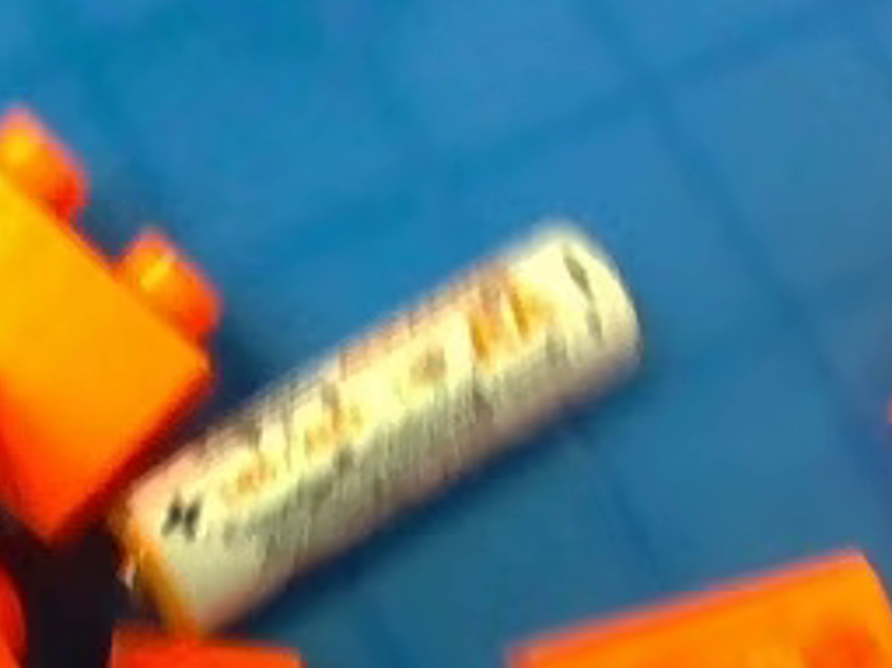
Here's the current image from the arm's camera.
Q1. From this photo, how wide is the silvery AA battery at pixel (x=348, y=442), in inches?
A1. 0.5 inches

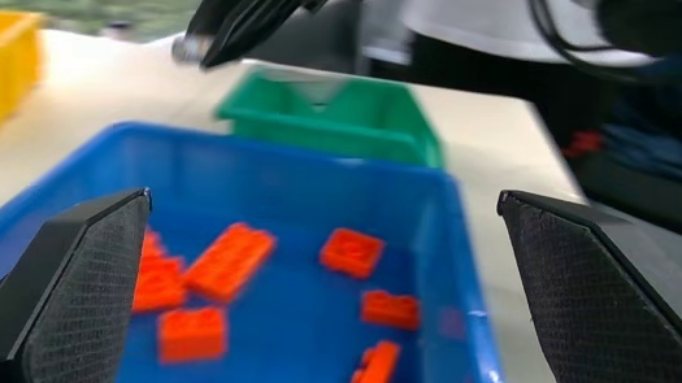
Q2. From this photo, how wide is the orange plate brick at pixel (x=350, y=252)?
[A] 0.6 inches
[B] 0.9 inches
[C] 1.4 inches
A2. C

